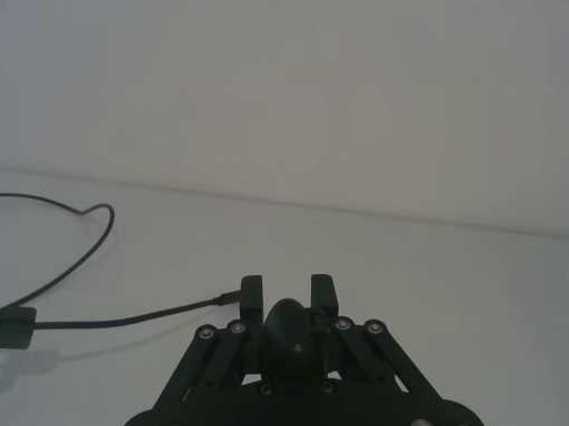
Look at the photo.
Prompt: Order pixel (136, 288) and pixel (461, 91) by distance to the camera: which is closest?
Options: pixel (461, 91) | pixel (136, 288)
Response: pixel (136, 288)

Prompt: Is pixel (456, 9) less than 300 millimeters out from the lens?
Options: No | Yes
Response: No

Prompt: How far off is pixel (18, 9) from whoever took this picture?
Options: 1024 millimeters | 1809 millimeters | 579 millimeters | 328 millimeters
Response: 579 millimeters

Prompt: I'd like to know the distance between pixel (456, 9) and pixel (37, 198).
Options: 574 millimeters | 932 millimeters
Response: 574 millimeters

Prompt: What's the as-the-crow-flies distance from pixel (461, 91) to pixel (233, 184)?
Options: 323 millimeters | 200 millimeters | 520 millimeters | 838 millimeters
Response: 323 millimeters

